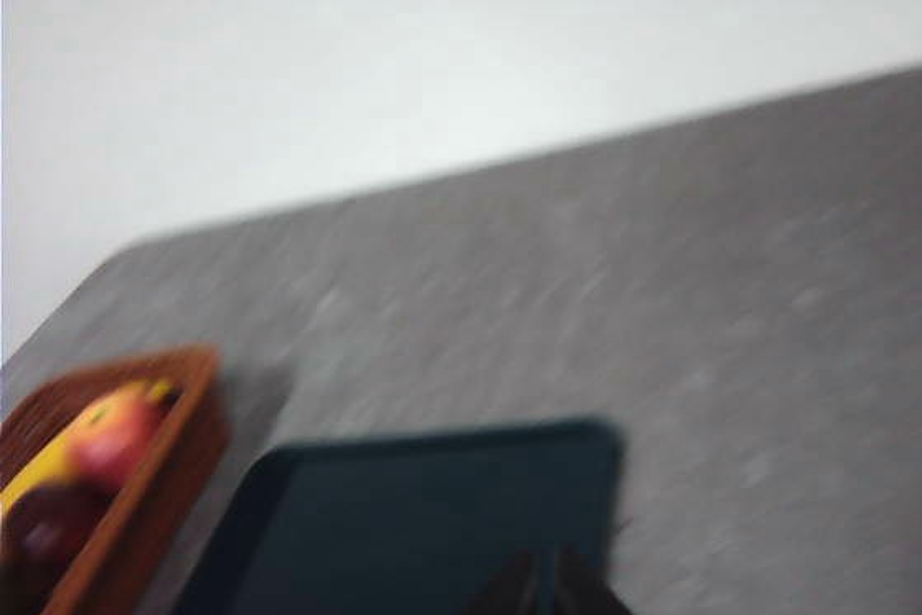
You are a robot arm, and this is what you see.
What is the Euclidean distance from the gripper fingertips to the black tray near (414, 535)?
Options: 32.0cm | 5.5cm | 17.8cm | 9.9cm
32.0cm

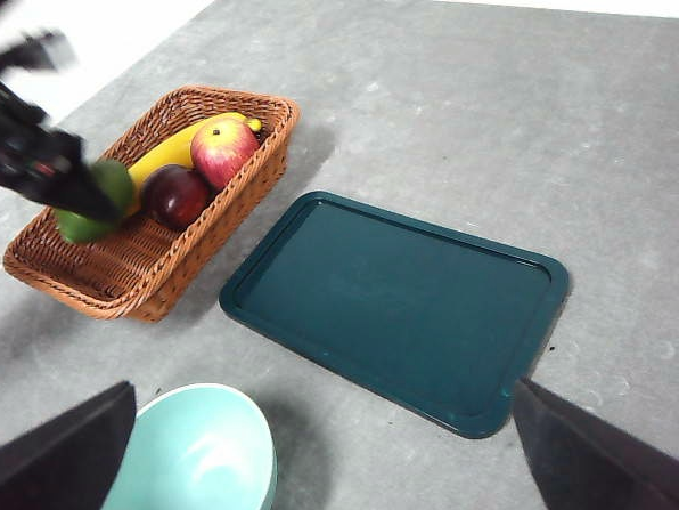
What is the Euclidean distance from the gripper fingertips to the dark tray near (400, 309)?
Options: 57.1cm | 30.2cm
30.2cm

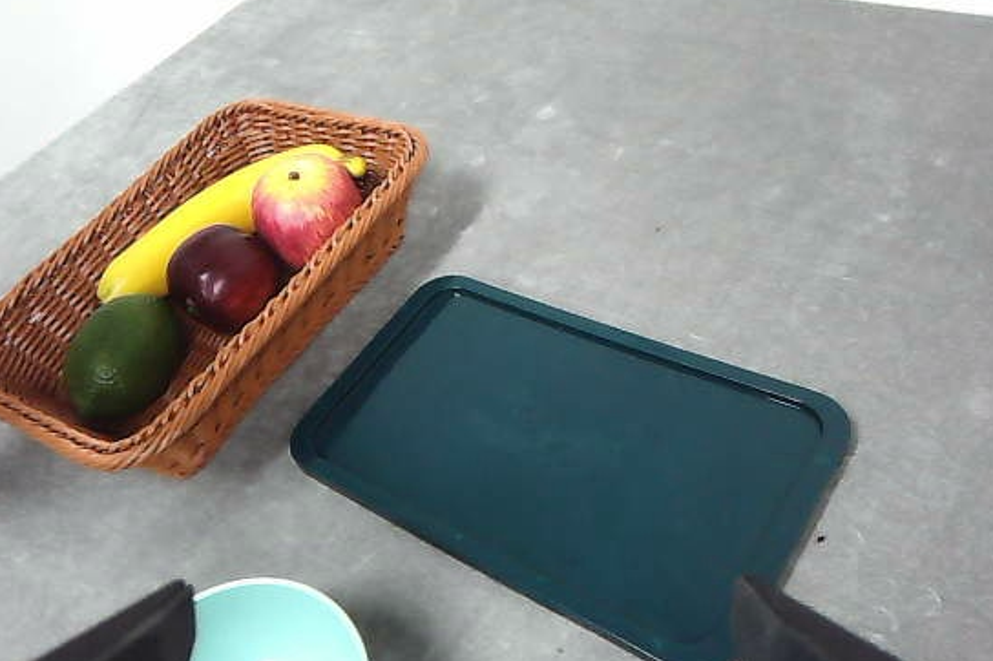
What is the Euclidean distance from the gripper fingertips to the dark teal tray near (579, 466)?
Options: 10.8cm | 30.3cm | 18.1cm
30.3cm

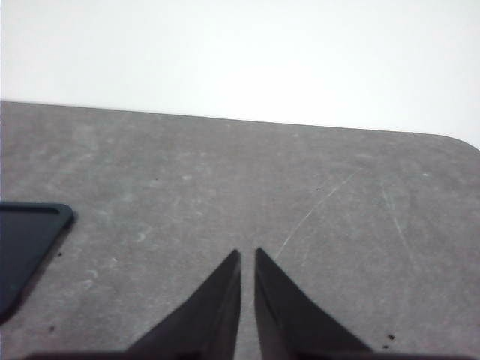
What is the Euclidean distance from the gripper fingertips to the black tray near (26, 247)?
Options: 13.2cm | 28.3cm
28.3cm

